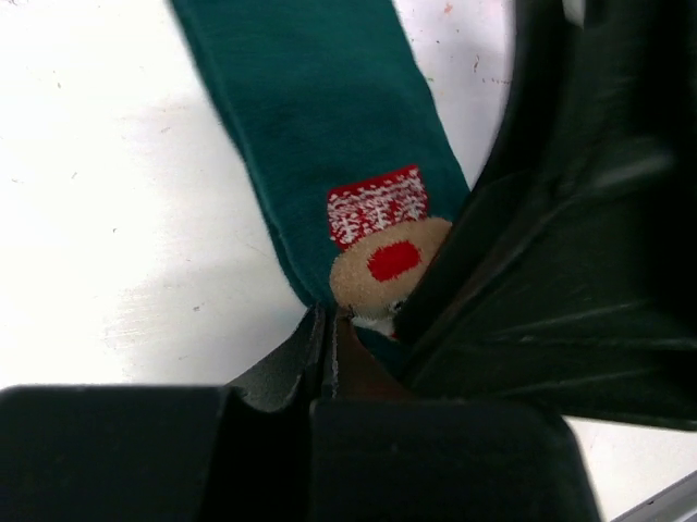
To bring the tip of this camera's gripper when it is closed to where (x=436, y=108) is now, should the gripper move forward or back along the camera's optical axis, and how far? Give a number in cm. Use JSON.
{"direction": "forward", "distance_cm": 3.2}

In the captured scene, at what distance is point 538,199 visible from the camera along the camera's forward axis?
91mm

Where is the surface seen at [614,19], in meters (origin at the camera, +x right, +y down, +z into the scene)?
(0.043, -0.040, 0.068)

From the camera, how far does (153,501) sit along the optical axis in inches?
1.16

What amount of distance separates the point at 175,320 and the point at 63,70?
85mm

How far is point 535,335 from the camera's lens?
106 millimetres

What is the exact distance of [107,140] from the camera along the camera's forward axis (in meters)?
0.133

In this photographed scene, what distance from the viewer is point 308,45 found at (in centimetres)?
15.4

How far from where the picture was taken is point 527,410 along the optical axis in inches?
1.33

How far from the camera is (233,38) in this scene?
0.148m

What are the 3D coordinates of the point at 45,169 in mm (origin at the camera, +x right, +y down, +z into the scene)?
(-90, -28, 126)

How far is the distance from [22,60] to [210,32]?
2.25 inches

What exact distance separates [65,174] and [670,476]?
30.3cm

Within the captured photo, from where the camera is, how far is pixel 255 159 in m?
0.147

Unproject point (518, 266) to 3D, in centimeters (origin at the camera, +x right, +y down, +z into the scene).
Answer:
(4.0, 0.1, 9.8)

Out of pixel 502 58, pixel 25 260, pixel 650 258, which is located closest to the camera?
pixel 650 258

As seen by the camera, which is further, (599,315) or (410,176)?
(410,176)

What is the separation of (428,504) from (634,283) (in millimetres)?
89

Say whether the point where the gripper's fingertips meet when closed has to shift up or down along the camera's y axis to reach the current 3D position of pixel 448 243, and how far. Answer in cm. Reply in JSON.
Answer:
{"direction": "up", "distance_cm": 2.5}

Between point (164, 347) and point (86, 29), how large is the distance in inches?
4.07

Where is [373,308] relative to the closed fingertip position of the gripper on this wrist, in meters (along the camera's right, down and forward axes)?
(0.015, -0.002, 0.003)

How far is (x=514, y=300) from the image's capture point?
0.103 metres

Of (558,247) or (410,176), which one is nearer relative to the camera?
(558,247)

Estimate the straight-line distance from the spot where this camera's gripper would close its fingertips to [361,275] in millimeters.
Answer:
17

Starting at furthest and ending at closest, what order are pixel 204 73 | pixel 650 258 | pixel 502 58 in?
pixel 502 58, pixel 204 73, pixel 650 258

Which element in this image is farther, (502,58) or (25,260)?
(502,58)

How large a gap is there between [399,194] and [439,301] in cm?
4.2
